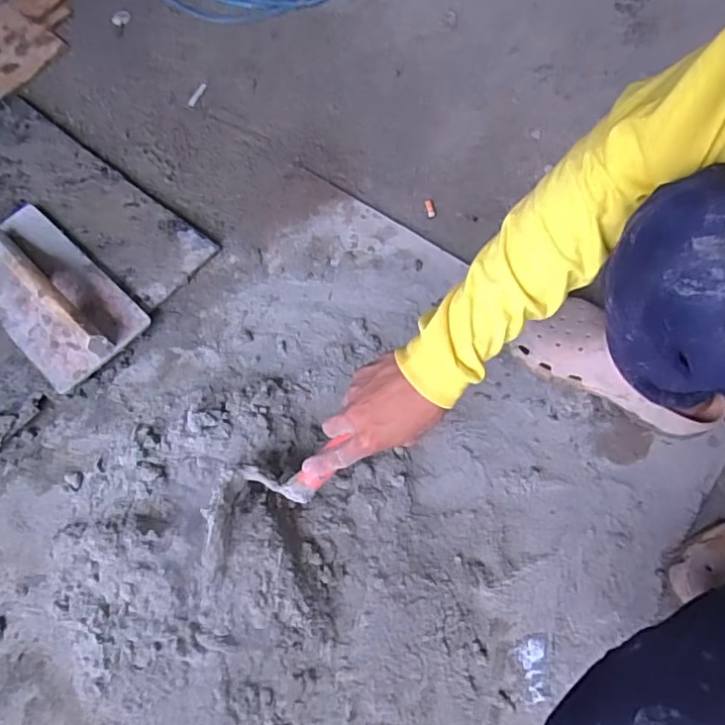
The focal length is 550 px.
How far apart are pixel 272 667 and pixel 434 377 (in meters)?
0.321

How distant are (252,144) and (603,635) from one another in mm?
846

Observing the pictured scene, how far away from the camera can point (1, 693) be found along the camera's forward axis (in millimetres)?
578

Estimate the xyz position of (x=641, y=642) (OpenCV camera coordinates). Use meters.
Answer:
(0.213, 0.214, 0.423)

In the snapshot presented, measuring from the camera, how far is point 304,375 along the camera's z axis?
70.9cm

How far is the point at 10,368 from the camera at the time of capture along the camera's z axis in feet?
2.412

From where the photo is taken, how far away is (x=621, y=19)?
1.023m

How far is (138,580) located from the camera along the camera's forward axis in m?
0.570

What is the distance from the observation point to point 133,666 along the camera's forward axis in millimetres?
543

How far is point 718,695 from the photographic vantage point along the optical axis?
0.368m

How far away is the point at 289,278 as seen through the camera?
79.4 cm

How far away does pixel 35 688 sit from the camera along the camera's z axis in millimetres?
578

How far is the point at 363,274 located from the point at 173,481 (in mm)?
380

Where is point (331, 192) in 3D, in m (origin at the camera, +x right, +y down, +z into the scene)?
(-0.050, -0.265, 0.858)

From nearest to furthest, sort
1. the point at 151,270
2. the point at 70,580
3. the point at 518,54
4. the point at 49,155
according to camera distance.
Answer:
the point at 70,580, the point at 151,270, the point at 49,155, the point at 518,54

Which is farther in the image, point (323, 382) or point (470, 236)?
point (470, 236)

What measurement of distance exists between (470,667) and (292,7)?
1098 mm

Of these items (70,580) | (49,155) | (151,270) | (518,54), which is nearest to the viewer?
(70,580)

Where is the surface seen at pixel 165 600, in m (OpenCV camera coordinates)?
(-0.204, 0.247, 0.564)

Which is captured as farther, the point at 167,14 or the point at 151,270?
the point at 167,14

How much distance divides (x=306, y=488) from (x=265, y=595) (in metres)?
0.106

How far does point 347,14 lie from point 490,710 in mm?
1103
